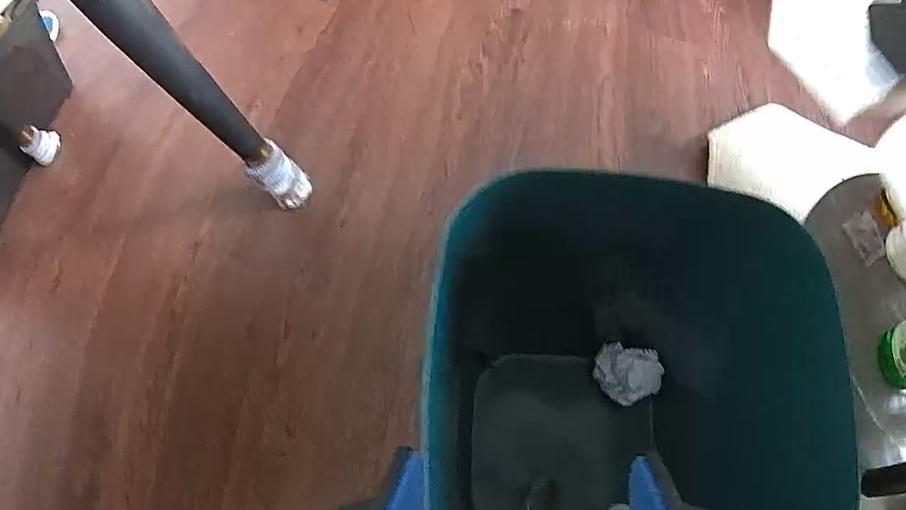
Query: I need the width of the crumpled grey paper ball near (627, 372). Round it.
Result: 0.07 m
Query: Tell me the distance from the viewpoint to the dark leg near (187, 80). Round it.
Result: 0.33 m
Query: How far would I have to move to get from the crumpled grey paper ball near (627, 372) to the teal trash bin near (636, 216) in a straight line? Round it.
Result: 0.21 m
